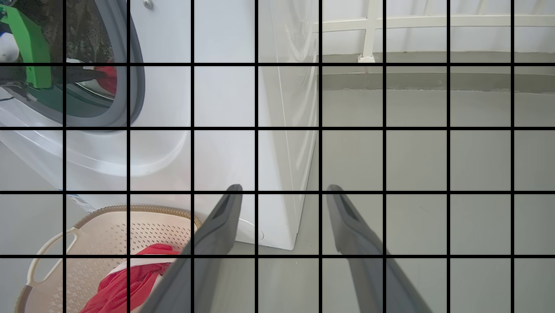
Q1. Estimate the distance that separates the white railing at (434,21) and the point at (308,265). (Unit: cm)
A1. approx 93.2 centimetres

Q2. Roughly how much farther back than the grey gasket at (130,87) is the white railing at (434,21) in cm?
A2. It's 50.4 centimetres deeper.

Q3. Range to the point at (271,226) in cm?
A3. 35.0 centimetres.

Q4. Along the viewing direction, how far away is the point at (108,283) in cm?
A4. 36.4 centimetres, roughly.

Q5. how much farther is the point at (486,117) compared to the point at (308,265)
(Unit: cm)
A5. 24.5 centimetres behind.

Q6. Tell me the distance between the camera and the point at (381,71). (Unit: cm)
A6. Depth: 81.2 centimetres.

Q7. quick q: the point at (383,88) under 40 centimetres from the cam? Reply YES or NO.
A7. NO

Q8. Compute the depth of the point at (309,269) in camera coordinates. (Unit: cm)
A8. About 39.3 centimetres.

